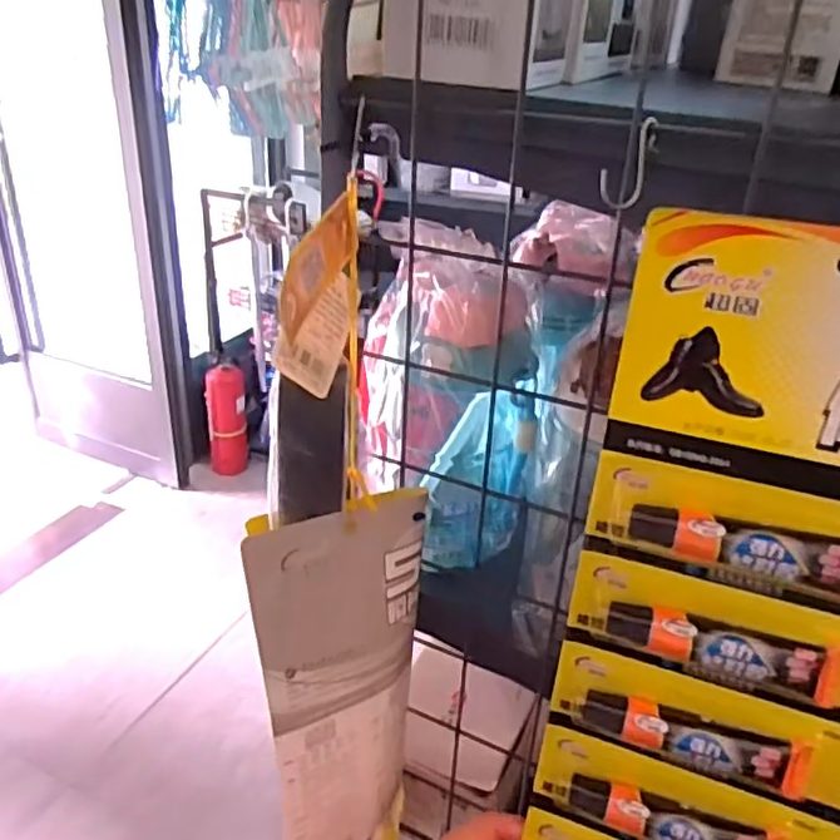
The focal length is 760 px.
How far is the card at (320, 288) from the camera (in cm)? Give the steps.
Opposite edges: (350, 178), (330, 388)
Real size ≈ 10.2 cm
Apparent size = √((350 - 330)² + (388 - 178)²) = 211 px
Depth = focal length × real size / apparent size = 760 × 10.2 / 211 = 36.7 cm
